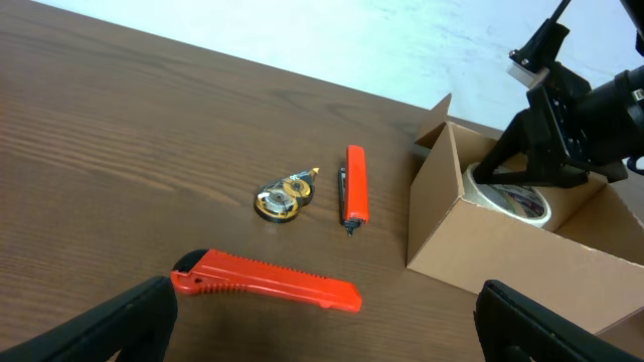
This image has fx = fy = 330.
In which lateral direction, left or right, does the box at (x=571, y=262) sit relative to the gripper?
right

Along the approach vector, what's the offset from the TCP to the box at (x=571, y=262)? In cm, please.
about 12.8 cm

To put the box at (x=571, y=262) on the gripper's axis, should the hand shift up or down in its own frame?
down

